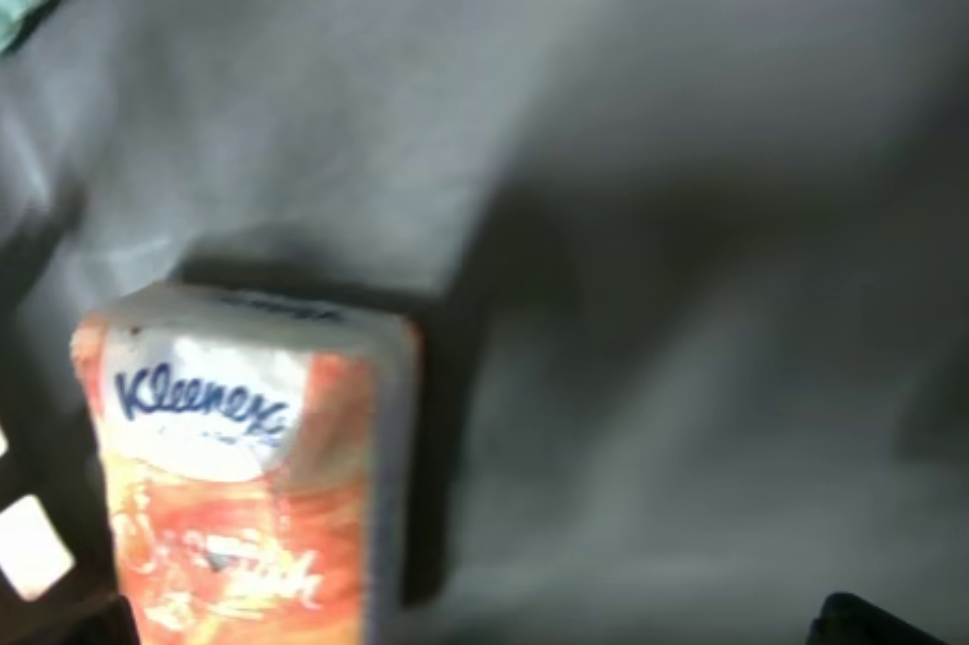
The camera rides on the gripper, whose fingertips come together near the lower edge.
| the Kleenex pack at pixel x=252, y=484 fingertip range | 4.5cm |
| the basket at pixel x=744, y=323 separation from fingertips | 7.0cm |
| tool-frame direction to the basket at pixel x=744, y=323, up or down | up |
